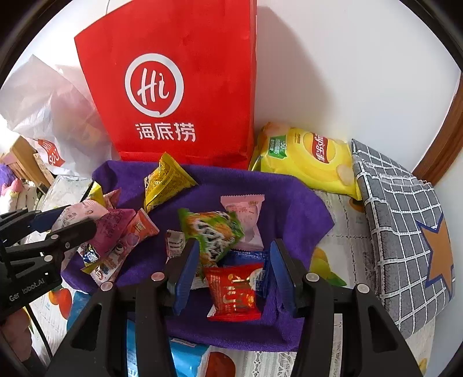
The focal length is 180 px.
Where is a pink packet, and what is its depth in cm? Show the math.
Location: (246, 206)
Opposite edges: (242, 195), (242, 250)
Apparent span = 250 - 195 = 55 px
Actual span: about 6.6 cm
Depth = focal length * actual span / apparent span = 180 * 6.6 / 55 = 21.6 cm
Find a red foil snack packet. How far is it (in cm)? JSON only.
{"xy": [232, 286], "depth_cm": 14.5}
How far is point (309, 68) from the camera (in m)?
0.20
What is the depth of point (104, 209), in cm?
13.7
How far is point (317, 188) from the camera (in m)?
0.25
